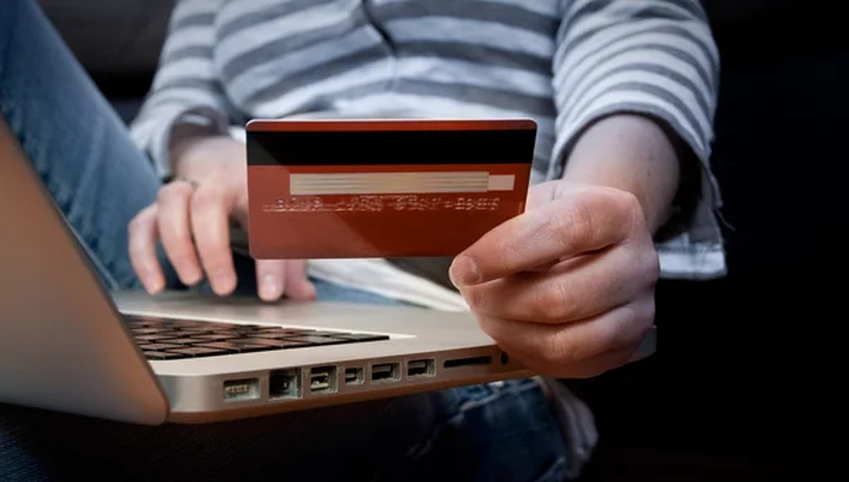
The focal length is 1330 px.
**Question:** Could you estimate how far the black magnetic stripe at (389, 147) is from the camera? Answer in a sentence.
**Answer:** I'd estimate 43.0 centimetres.

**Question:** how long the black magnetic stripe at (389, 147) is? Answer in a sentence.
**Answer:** That's around 9.3 centimetres.

